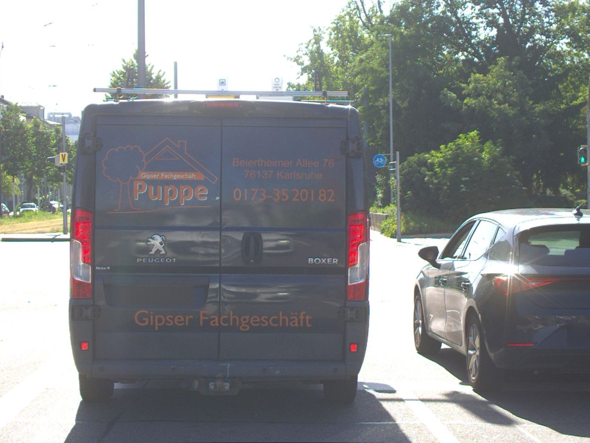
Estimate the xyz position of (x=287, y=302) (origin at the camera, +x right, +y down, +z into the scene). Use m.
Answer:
(-0.05, 0.52, 8.29)

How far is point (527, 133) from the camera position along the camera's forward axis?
5659cm

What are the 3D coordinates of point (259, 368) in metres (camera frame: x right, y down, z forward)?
(-0.23, 0.95, 8.24)

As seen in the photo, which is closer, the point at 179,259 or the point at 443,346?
the point at 179,259

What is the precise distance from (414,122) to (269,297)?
5223 cm

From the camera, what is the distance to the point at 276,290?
27.1ft

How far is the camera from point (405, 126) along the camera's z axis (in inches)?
2433

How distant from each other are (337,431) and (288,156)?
71.4 inches

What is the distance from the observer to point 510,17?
213ft

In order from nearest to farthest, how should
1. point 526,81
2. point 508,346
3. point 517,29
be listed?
point 508,346 < point 526,81 < point 517,29

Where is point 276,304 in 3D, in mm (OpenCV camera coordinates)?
(-125, 534, 8252)

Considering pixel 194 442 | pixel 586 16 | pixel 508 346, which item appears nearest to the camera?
pixel 194 442

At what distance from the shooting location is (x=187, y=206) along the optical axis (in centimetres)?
821

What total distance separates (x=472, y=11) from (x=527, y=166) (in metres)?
13.0

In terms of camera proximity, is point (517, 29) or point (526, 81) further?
point (517, 29)

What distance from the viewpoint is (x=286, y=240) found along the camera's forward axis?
826 centimetres

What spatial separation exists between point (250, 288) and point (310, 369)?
661 mm

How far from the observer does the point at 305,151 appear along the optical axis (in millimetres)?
8282

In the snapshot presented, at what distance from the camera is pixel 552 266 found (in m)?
9.18

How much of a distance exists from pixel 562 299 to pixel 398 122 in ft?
175

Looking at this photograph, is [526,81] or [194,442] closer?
[194,442]

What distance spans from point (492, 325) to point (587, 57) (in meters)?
63.7

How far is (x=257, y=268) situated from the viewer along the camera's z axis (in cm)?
820
